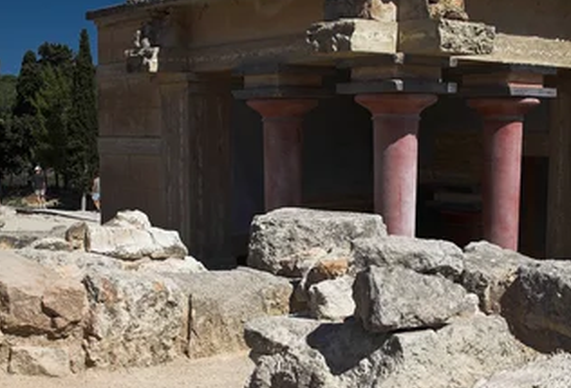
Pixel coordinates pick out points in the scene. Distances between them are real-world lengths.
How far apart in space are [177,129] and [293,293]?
5.36 meters

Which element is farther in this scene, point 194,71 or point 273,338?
point 194,71

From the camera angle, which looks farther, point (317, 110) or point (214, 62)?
point (317, 110)

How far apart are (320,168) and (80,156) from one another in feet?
54.1

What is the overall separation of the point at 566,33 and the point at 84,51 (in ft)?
69.7

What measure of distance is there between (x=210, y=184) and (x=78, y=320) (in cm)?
594

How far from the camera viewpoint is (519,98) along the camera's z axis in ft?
31.3

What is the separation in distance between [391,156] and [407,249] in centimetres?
409

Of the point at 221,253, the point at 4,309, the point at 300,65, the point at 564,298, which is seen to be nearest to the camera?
the point at 564,298

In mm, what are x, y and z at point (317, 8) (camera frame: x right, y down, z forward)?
(314, -1855, 8870)

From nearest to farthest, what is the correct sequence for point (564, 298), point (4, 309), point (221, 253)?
point (564, 298)
point (4, 309)
point (221, 253)

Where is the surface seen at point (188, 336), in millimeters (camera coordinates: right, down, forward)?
(-632, 933, 5709)

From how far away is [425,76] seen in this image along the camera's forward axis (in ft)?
27.6

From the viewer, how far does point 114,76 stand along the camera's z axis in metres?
12.4

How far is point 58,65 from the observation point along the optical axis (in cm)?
3714

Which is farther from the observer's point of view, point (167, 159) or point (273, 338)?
point (167, 159)

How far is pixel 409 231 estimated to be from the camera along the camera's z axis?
8.77 meters

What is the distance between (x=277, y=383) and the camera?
374 cm

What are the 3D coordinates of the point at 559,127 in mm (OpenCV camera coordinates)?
(3379, -823, 10953)

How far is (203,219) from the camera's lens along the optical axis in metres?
11.2

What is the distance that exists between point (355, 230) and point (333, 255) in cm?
79

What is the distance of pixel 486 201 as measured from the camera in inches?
391

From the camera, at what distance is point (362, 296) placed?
3706 mm
